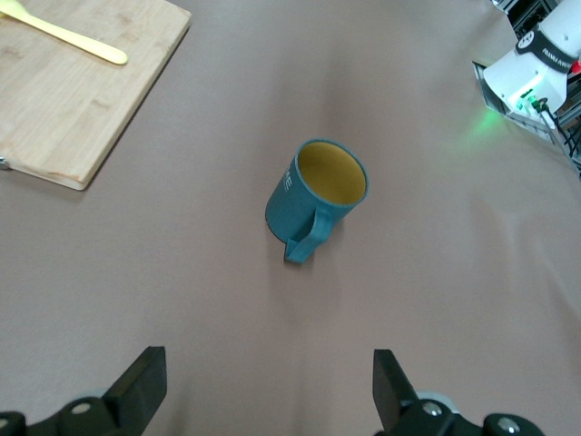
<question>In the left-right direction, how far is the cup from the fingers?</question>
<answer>right by 44 mm</answer>
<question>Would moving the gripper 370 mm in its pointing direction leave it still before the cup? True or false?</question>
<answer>false</answer>
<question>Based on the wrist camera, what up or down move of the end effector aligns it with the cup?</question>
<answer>up by 84 mm</answer>
